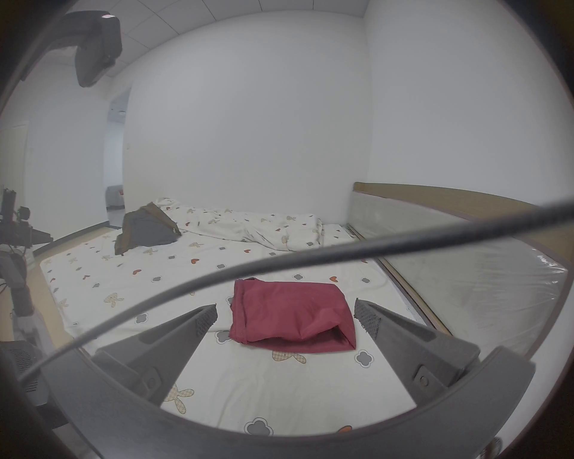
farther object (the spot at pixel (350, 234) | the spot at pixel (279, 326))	spot at pixel (350, 234)
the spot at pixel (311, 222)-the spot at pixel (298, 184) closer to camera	spot at pixel (311, 222)
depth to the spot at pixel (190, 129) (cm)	126
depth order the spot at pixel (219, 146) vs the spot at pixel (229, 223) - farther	spot at pixel (219, 146)
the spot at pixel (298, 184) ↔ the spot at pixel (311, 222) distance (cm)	43
